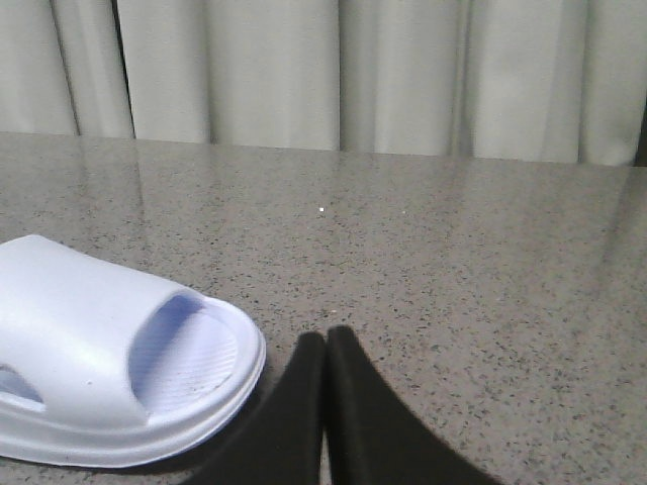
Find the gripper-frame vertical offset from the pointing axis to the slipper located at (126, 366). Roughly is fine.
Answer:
Down 4 centimeters
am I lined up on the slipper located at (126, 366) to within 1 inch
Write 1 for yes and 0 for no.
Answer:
0
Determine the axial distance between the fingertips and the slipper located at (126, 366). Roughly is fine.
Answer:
About 6 centimeters
